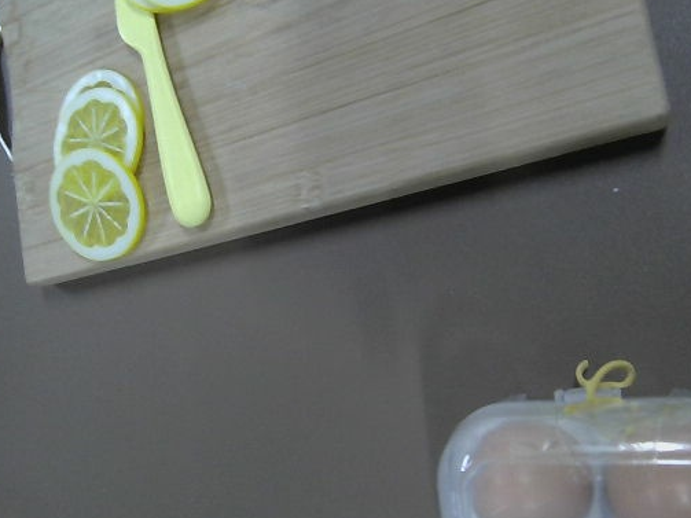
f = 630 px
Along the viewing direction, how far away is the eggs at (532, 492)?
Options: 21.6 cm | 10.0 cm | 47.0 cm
21.6 cm
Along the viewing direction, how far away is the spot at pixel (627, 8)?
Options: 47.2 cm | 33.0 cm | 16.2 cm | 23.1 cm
23.1 cm
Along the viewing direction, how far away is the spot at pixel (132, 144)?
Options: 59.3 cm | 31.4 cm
31.4 cm
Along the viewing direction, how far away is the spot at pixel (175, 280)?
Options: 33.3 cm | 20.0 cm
33.3 cm
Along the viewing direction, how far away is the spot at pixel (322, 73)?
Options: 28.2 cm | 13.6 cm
28.2 cm
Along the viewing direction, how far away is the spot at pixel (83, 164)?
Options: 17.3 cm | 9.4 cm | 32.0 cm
32.0 cm
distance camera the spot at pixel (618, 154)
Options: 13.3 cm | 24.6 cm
24.6 cm
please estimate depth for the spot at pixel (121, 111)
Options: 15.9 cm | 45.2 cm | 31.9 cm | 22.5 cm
31.9 cm
